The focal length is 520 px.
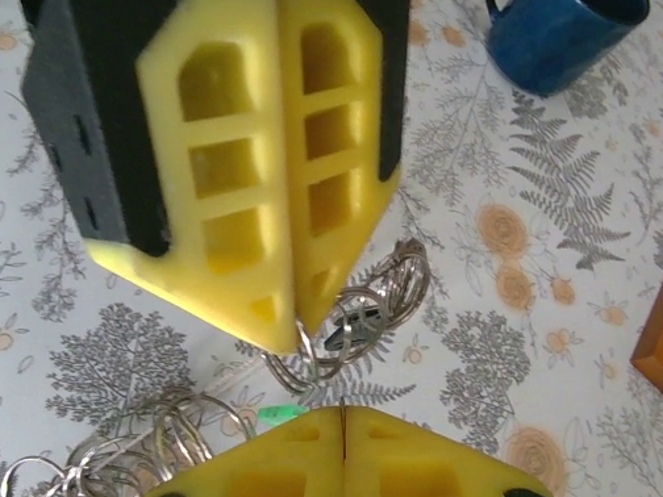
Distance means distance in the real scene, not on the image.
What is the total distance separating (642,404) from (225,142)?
0.355 meters

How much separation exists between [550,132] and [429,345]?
0.727 ft

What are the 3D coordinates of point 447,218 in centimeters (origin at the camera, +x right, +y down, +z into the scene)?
(7.7, -2.0, 33.7)

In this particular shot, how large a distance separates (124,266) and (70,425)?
18.9cm

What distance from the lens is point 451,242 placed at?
0.330m

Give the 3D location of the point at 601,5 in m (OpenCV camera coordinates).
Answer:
(0.214, -0.192, 0.395)

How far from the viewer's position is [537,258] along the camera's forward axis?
0.349 metres

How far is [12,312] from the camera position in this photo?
23.3cm

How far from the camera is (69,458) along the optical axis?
0.218 meters

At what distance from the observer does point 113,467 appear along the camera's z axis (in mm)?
220

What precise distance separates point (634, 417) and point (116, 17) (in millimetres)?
368

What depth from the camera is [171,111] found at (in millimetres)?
64

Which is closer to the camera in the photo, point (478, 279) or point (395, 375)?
point (395, 375)

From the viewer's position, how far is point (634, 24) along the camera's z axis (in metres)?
0.350

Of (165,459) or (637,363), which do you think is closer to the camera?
(165,459)

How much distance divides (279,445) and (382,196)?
0.045 m

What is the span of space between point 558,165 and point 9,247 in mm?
368

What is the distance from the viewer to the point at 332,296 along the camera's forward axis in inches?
3.76

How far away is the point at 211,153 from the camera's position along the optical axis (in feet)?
0.239

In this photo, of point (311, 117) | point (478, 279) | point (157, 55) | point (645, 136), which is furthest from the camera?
point (645, 136)

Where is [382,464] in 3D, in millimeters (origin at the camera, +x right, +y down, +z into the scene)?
(7, 30, 71)

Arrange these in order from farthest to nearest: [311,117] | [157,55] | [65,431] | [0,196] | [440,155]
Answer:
[440,155]
[0,196]
[65,431]
[311,117]
[157,55]

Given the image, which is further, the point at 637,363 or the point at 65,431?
the point at 637,363
